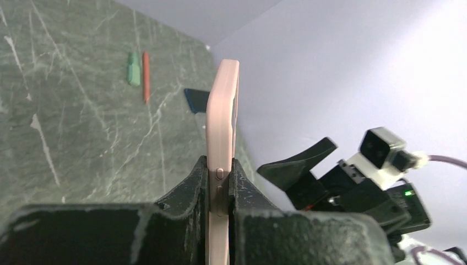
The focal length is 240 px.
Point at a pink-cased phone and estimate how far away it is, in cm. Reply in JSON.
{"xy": [222, 103], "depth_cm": 10.5}
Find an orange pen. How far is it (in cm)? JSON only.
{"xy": [146, 93], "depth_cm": 49.3}
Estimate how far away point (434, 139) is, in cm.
65.9
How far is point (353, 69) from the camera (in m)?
0.727
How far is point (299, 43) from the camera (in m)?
0.788
